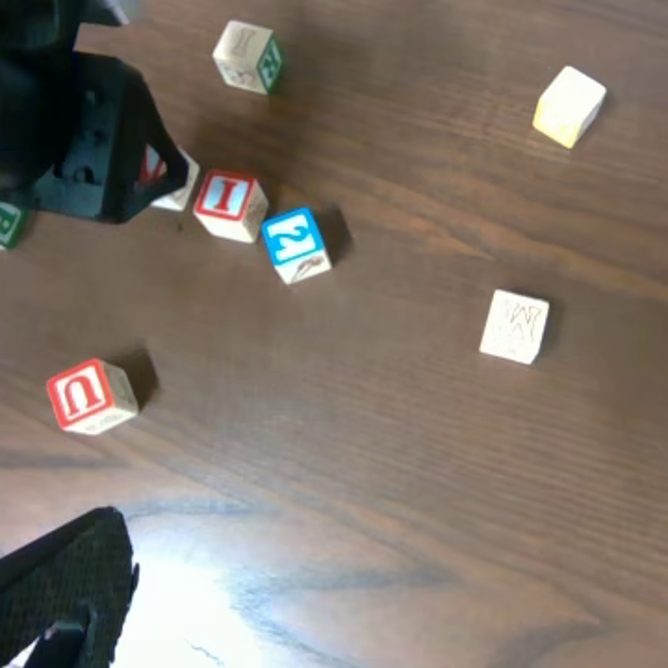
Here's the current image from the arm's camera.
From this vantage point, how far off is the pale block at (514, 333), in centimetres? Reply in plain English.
The pale block at (514, 333) lies at roughly 32.4 centimetres from the camera.
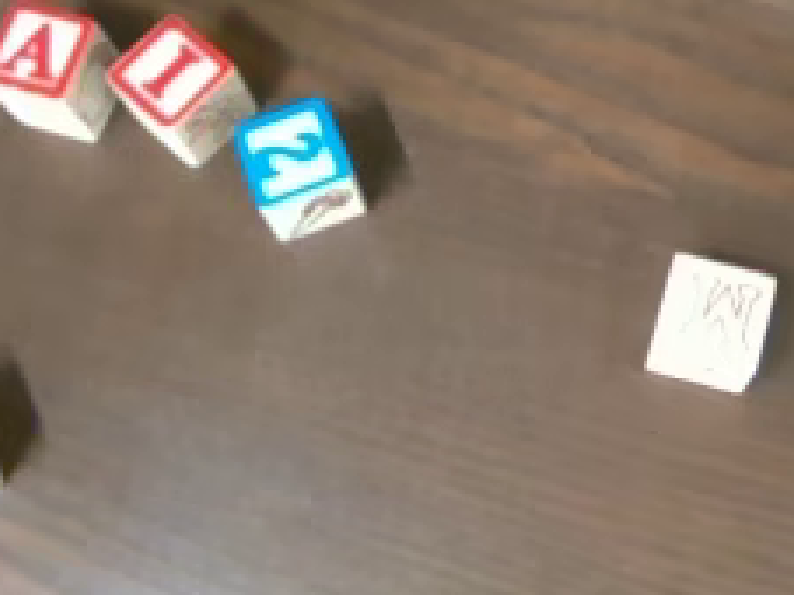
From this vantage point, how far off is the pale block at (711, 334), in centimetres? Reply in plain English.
The pale block at (711, 334) lies at roughly 32.4 centimetres from the camera.
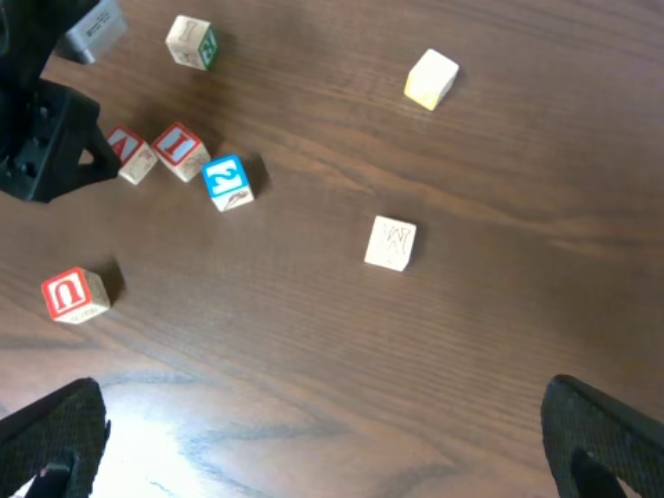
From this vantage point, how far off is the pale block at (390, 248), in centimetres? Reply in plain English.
The pale block at (390, 248) lies at roughly 32.4 centimetres from the camera.
